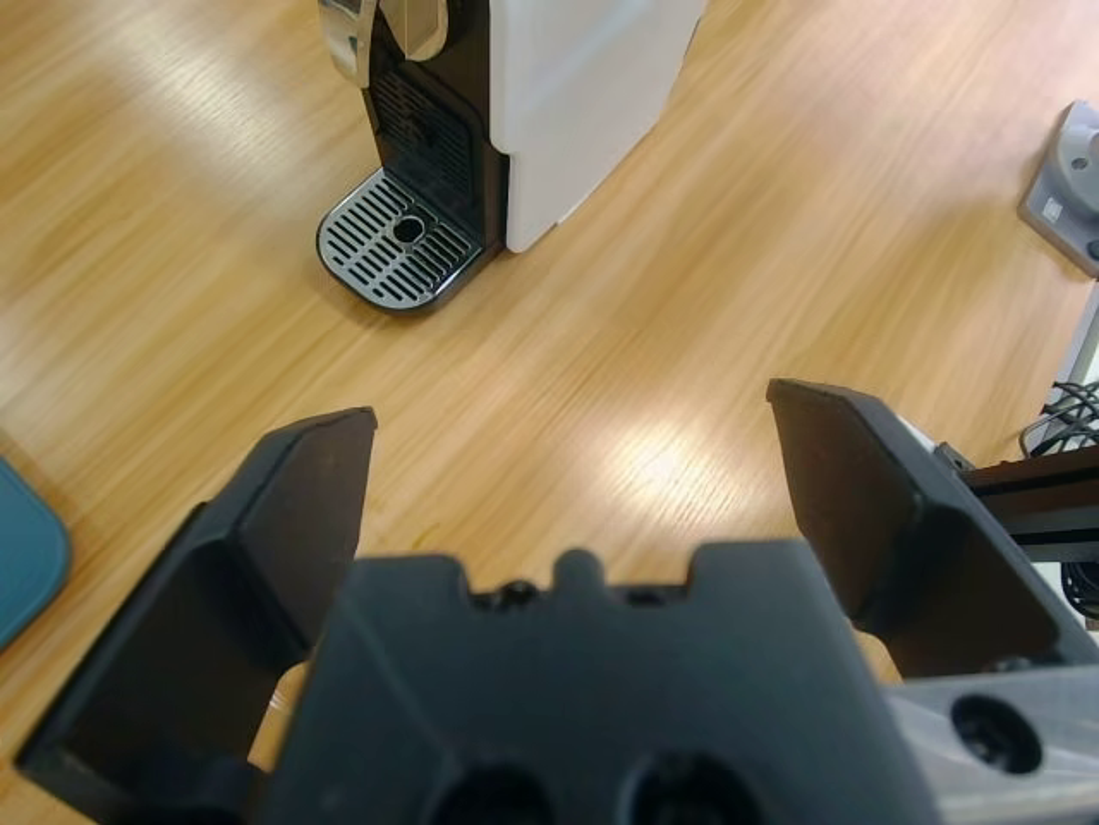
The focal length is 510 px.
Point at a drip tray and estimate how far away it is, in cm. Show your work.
Position in the image: (387, 244)
Opposite edges: (337, 206), (449, 291)
Apparent size = sqrt((449 - 337)^2 + (291 - 206)^2) = 141 px
Actual size ≈ 8.6 cm
Distance = focal length * actual size / apparent size = 510 * 8.6 / 141 = 31.1 cm
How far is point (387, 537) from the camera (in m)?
0.296
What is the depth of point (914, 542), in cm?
7.5
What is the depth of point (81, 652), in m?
0.259
